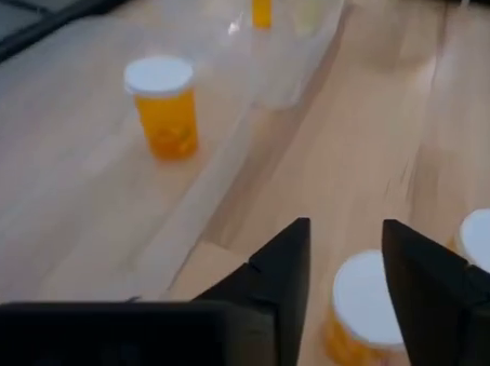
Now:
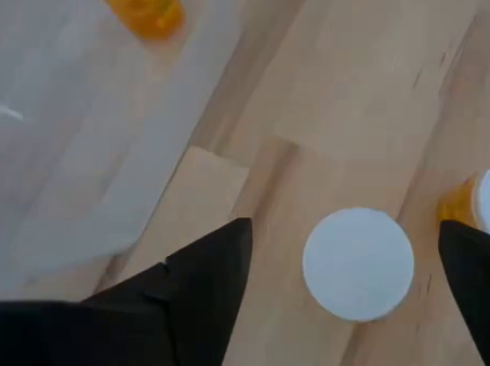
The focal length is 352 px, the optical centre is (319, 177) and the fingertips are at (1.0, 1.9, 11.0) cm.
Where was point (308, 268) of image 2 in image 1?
[340, 302]
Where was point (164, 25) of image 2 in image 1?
[185, 149]
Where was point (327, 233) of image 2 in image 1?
[350, 274]
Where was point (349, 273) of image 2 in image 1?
[373, 304]
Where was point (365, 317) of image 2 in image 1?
[384, 342]
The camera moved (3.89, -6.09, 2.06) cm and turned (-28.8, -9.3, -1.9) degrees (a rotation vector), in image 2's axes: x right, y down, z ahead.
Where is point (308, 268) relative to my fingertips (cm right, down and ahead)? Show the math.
Same point in image 1: (340, 302)
Lens distortion: small
With the camera's turn undone = (340, 302) rotated by (28.8, 9.3, 1.9) degrees = (396, 122)
Shift in y = 122 - 268 = -146 px
Pixels from centre = 122 - 177 = -55 px
Depth = (focal length × move down - pixels from centre × move ahead) / shift = (352 × (-6.09) - (-55) × 2.06) / (-146) = (-2143.68 - (-113.3)) / (-146) = -2030.38 / (-146) = 13.9 cm
Right of the camera = (x - centre x) × depth / focal length = (308 - 319) × 13.9 / 352 = -0.4 cm
Down from the camera = (y - centre y) × depth / focal length = (268 - 177) × 13.9 / 352 = 3.6 cm
Offset = (right, down, depth) - fingertips = (-0.4, 3.6, 13.9) - (1.0, 1.9, 11.0) = (-1.4, 1.7, 2.9) cm
Is that point where the fingertips would close? no
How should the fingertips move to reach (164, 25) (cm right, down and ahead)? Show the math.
Same point in image 1: (185, 149)
Lens distortion: small
With the camera's turn undone = (185, 149) rotated by (28.8, 9.3, 1.9) degrees = (234, -52)
Shift in y = -52 - 25 = -77 px
Pixels from centre = -52 - 177 = -229 px
Depth = (focal length × move down - pixels from centre × move ahead) / shift = (352 × (-6.09) - (-229) × 2.06) / (-77) = (-2143.68 - (-471.74)) / (-77) = -1671.94 / (-77) = 21.7 cm
Right of the camera ≈ -9.7 cm
Down from the camera ≈ -9.5 cm
Offset = (right, down, depth) - fingertips = (-9.7, -9.5, 21.7) - (1.0, 1.9, 11.0) = (-10.7, -11.4, 10.7) cm
Is that point where the fingertips would close? no
